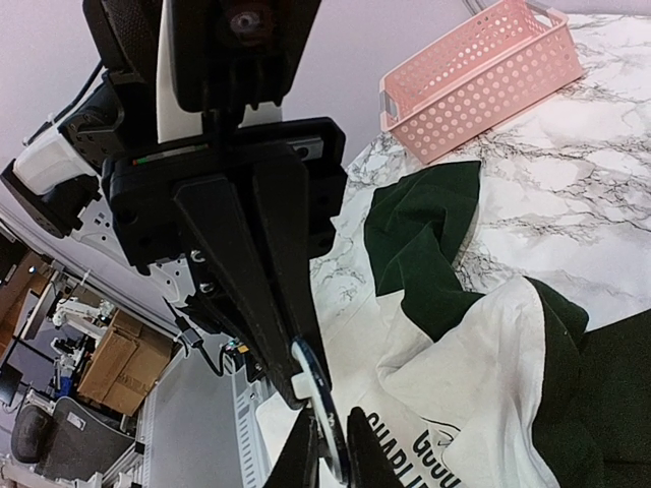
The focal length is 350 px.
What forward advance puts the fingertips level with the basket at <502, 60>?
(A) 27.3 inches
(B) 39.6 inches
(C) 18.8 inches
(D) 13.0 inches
D
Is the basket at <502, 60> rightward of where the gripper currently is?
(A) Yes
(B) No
A
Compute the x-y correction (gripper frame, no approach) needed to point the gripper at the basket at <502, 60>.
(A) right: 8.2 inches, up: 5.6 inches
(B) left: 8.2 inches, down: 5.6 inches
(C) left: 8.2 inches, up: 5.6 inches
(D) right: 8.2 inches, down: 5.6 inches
A
